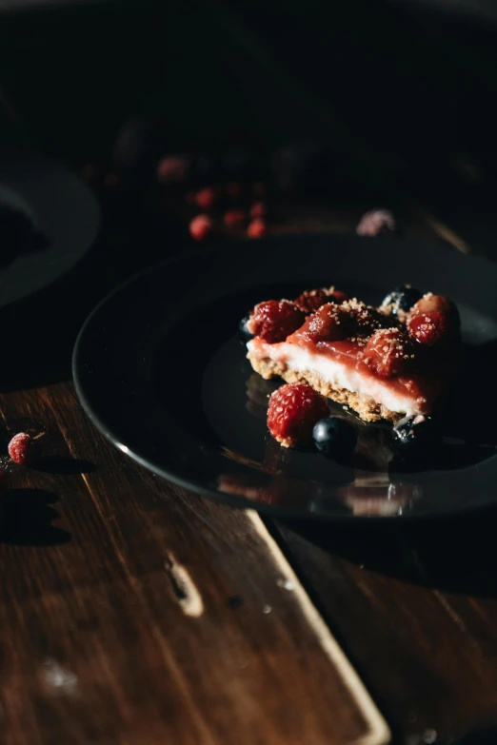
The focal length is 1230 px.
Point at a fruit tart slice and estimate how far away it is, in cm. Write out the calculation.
Location: (359, 347)
Opposite edges: (245, 328), (456, 359)
Apparent span = sqrt((456 - 245)^2 + (359 - 328)^2) = 213 px
Real span ≈ 8.2 cm
Distance from the camera = focal length * real span / apparent span = 1230 * 8.2 / 213 = 47.4 cm
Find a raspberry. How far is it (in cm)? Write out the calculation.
Location: (295, 413)
Opposite edges: (279, 441), (309, 386)
Apparent span = sqrt((309 - 279)^2 + (441 - 386)^2) = 63 px
Real span ≈ 2.2 cm
Distance from the camera = focal length * real span / apparent span = 1230 * 2.2 / 63 = 43.0 cm
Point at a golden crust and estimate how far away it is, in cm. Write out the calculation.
Location: (327, 390)
Opposite edges: (247, 356), (399, 419)
Apparent span = sqrt((399 - 247)^2 + (419 - 356)^2) = 165 px
Real span ≈ 6.3 cm
Distance from the camera = focal length * real span / apparent span = 1230 * 6.3 / 165 = 47.0 cm
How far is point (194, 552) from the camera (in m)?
0.404
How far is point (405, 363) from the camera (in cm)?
45.3
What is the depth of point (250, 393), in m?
0.473
